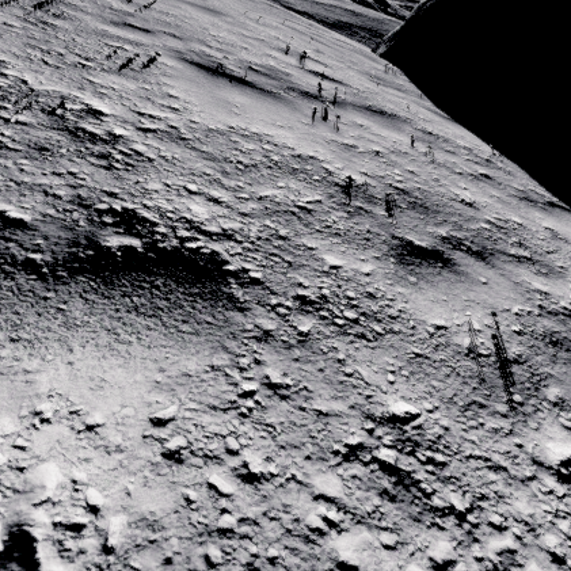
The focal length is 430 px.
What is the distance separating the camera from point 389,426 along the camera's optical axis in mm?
1290

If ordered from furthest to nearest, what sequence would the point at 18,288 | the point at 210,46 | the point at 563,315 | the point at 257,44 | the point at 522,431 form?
the point at 257,44 → the point at 210,46 → the point at 563,315 → the point at 522,431 → the point at 18,288

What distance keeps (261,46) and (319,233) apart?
478 centimetres

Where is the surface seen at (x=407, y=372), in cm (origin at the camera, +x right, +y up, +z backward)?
(42, -29, -150)

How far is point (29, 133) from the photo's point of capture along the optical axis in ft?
6.23

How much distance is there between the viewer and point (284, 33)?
7668 millimetres

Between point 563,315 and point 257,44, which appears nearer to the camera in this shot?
point 563,315

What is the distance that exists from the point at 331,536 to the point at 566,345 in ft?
5.12

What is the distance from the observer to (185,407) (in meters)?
1.14

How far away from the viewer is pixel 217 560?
908 mm

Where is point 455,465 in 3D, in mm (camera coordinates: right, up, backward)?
(477, -492, -1252)

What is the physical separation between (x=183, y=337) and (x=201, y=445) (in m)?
0.34

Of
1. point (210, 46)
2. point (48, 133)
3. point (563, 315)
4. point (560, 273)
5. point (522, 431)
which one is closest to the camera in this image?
point (522, 431)

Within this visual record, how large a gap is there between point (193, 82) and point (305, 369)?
291 cm

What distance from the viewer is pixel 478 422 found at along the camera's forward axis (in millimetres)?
1415

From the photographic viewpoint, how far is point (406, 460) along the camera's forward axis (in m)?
1.22

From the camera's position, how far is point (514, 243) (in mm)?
2780

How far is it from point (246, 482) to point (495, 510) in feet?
2.18

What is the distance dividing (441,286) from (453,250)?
468 mm

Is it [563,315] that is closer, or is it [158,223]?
[158,223]

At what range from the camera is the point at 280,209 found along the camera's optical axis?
6.87 feet

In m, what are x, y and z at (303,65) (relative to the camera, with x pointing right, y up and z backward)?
(0.24, 2.98, -5.52)

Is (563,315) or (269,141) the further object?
(269,141)
